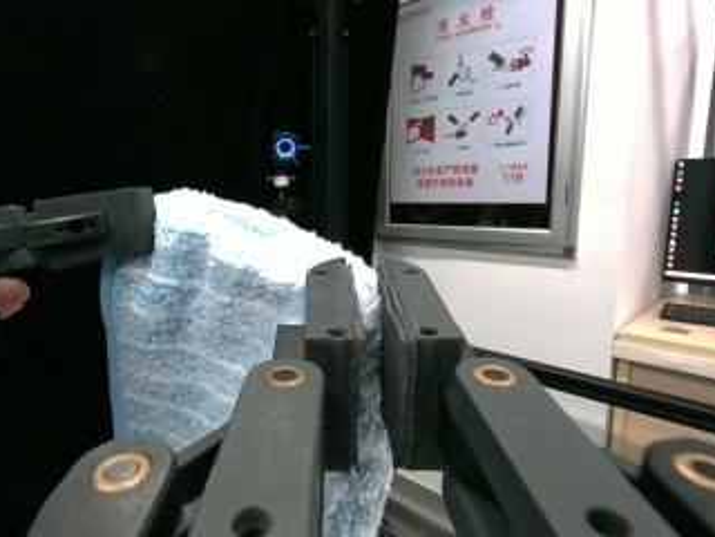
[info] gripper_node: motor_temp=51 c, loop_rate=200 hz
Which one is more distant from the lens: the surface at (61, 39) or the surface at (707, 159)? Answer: The surface at (707, 159).
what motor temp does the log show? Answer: 51 c
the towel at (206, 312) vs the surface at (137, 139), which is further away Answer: The surface at (137, 139).
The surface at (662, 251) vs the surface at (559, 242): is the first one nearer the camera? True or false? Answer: False.
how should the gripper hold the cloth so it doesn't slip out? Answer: pinch it firmly between the flat pads and move it slowly without yanking.
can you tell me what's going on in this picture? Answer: a dark gripper is pinching a blue and white fluffy cloth while another dark tool holds its other corner, with a fire hydrant poster on the wall and a desk with a monitor behind.
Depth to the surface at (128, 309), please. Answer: 0.168 meters.
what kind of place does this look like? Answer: an indoor lab or office
